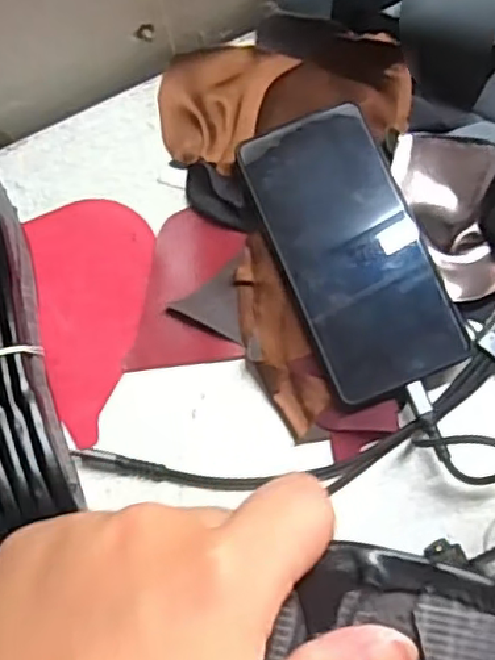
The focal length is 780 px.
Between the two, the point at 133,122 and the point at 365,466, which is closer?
the point at 365,466

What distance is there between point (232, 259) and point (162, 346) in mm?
63

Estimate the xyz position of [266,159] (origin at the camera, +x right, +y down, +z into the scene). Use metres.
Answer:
(0.011, -0.096, 0.440)

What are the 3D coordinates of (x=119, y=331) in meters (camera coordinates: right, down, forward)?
(-0.071, 0.001, 0.438)

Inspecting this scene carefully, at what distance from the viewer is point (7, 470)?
0.369 meters

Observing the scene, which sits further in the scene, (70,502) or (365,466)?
(365,466)

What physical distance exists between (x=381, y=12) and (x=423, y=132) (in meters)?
0.073

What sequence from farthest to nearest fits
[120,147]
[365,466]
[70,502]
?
[120,147]
[365,466]
[70,502]

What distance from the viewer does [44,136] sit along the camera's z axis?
478mm

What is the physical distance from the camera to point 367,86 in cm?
45.1

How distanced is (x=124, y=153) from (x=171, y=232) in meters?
0.061

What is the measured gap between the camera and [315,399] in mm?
420

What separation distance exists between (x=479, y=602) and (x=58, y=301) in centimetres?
29.9

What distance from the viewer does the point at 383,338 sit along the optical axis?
410mm

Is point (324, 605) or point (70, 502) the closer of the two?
point (324, 605)

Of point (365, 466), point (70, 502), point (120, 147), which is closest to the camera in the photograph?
point (70, 502)

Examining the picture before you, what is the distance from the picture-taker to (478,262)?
433 millimetres

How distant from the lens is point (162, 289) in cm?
44.2

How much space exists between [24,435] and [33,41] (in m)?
0.232

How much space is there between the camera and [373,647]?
0.205 meters

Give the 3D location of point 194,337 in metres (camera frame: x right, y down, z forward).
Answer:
(-0.029, 0.004, 0.436)

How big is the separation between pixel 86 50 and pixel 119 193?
0.316ft

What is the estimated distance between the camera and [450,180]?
0.434m
